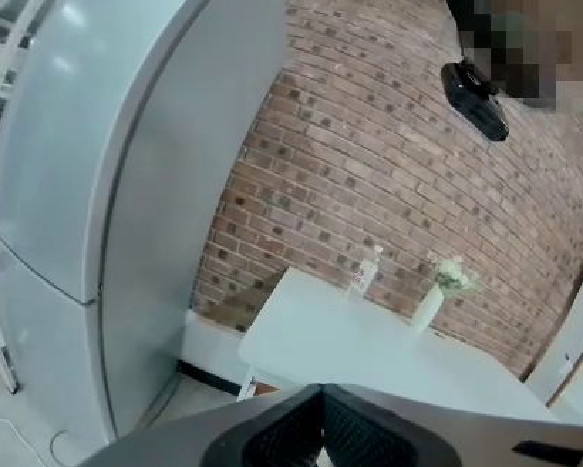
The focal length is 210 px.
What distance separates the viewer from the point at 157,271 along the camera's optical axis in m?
0.54

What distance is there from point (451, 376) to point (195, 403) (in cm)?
104.3

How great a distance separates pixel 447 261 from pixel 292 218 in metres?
0.61

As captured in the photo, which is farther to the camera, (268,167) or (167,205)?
(268,167)

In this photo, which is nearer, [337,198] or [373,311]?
[373,311]

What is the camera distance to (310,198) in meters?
0.82

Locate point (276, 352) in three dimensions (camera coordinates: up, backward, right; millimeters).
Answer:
(-190, -313, -28)

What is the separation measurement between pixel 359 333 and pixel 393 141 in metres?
0.72

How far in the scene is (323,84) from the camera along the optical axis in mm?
789

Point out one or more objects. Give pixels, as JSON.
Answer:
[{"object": "white fridge", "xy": [101, 175]}]

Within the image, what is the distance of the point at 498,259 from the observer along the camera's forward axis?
0.76m

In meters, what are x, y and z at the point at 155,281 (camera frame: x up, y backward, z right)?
(-0.117, -0.544, -0.377)

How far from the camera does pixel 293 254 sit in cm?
84.6

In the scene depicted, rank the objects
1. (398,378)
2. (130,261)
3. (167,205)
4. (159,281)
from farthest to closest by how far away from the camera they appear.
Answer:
(159,281) → (167,205) → (130,261) → (398,378)

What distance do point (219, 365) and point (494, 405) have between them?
3.585 ft

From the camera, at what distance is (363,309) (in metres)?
0.69

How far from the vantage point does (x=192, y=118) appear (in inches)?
17.59

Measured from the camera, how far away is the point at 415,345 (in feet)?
1.82
